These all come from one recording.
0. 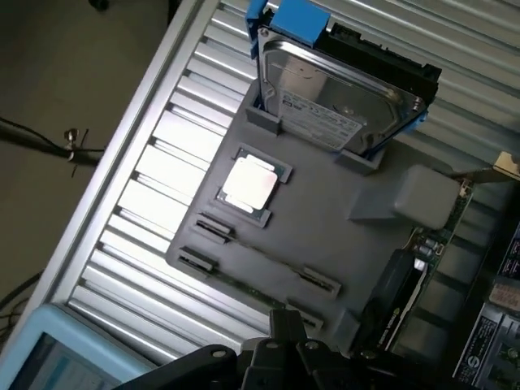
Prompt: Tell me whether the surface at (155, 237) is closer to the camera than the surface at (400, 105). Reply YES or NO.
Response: NO

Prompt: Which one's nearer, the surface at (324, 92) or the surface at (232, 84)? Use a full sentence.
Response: Out of the surface at (324, 92) and the surface at (232, 84), closest to the camera is the surface at (324, 92).

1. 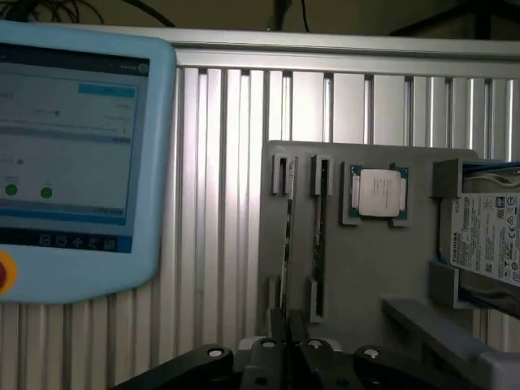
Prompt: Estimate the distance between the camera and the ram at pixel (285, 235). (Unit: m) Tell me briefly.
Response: The depth of the ram at pixel (285, 235) is 0.295 meters.

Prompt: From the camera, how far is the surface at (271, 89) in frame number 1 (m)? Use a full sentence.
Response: From where the picture was taken, the surface at (271, 89) in frame number 1 is about 0.305 meters away.

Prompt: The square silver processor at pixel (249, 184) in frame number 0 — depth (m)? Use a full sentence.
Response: The square silver processor at pixel (249, 184) in frame number 0 has a depth from the camera of 0.300 meters.

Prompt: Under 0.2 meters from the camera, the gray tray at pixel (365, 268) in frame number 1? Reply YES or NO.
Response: NO

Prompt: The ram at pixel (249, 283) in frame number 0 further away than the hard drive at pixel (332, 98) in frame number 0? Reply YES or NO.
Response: YES

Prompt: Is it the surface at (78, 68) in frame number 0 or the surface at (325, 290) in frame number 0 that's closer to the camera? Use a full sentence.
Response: Checking the surface at (78, 68) in frame number 0 against the surface at (325, 290) in frame number 0, the one with less depth is the surface at (325, 290) in frame number 0.

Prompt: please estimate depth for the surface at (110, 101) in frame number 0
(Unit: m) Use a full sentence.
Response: The range from the camera to the surface at (110, 101) in frame number 0 is 1.242 meters.

